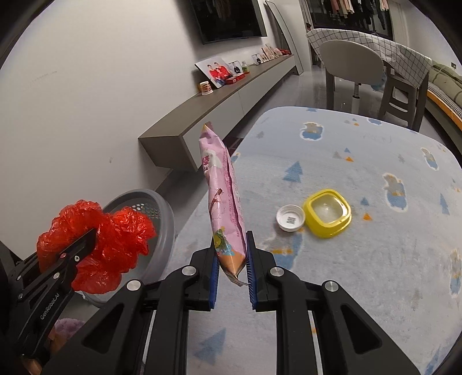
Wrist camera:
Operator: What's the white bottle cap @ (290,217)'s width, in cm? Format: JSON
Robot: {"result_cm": 4.2}
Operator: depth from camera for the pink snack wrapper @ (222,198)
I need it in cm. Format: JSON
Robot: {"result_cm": 10.8}
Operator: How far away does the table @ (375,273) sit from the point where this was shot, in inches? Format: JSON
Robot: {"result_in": 6.2}
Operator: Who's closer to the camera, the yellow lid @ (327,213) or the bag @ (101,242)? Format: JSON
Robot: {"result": "bag"}
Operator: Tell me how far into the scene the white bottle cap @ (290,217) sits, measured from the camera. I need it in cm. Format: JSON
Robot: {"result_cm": 24.6}
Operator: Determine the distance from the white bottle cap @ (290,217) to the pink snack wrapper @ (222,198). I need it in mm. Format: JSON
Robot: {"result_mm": 167}
